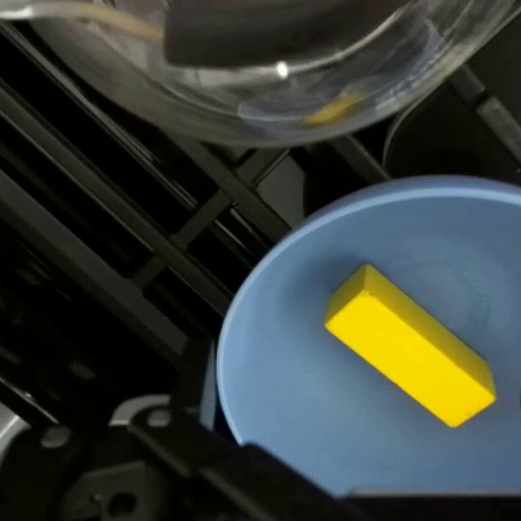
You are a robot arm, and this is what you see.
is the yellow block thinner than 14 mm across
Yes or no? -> No.
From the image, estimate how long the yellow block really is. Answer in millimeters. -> 84
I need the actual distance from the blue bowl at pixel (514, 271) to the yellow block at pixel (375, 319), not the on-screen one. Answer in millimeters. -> 62
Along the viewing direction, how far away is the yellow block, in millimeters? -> 256
